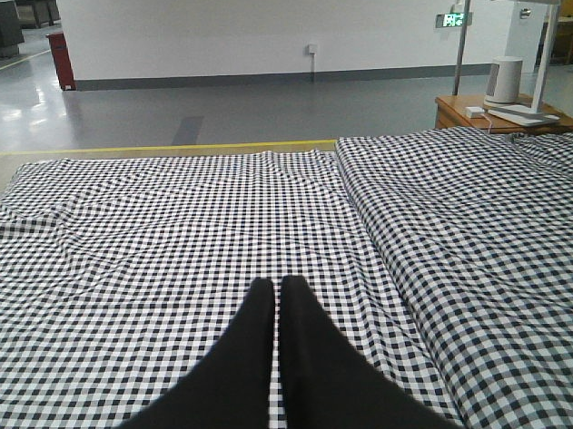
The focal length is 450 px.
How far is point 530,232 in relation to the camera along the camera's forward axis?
2.787 ft

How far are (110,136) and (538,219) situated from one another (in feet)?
10.364

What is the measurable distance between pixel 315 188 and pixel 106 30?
13.497 ft

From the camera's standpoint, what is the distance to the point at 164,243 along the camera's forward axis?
100.9 cm

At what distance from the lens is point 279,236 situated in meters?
1.025

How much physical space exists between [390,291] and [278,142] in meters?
2.428

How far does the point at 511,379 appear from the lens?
0.580m

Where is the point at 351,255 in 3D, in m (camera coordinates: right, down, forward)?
(0.139, 0.087, 0.966)

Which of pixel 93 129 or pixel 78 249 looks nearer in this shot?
pixel 78 249

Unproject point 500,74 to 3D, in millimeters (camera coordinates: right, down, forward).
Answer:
(874, -573, 1847)

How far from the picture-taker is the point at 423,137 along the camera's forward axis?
134.8 centimetres

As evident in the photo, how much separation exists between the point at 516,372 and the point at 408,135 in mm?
918

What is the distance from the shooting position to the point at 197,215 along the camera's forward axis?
1.119 metres

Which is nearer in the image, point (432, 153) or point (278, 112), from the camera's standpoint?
point (432, 153)

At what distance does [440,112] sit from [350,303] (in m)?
1.490

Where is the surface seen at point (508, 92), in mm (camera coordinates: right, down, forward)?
(920, -505, 1875)

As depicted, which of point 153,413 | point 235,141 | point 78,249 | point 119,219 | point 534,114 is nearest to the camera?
point 153,413

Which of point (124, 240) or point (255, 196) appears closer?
point (124, 240)

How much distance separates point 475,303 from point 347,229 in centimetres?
38.1

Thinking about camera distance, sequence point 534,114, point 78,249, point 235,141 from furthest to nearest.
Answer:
point 235,141 → point 534,114 → point 78,249

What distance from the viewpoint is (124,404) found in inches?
25.20

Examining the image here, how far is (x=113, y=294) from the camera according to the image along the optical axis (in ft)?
2.806

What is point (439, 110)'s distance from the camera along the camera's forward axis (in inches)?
80.53
